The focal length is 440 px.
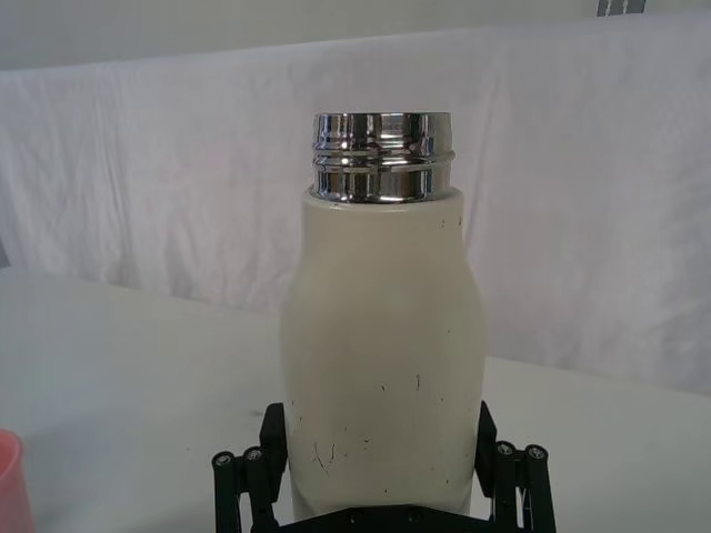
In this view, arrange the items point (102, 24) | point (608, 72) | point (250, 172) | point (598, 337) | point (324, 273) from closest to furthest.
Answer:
point (324, 273) → point (608, 72) → point (598, 337) → point (250, 172) → point (102, 24)

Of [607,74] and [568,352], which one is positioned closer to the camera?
[607,74]

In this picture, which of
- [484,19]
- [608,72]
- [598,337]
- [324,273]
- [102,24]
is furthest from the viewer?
[102,24]

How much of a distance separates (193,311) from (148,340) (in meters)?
0.084

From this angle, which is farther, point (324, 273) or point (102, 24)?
point (102, 24)

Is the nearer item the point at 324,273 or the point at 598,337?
the point at 324,273

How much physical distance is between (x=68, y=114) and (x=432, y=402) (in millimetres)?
737

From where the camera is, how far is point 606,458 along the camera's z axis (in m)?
0.298

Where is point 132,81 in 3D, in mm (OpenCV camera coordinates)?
(-304, -257, 581)

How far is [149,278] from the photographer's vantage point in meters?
0.678

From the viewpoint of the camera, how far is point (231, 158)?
1.805ft

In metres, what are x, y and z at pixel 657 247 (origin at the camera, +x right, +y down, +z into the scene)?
(0.271, -0.024, 0.395)

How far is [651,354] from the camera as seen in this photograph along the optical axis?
423mm

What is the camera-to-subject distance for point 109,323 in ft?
1.718

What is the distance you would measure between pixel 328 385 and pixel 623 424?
0.302m

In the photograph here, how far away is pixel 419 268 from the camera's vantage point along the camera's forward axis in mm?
120

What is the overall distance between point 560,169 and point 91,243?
0.692 meters

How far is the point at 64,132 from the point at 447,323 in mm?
744

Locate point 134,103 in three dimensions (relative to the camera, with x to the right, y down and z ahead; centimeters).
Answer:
(-30.4, -23.0, 58.8)

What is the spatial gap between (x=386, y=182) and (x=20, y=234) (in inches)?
35.08

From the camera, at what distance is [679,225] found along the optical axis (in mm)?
384

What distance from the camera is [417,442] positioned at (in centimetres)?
13.4

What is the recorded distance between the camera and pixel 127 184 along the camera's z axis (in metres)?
0.637
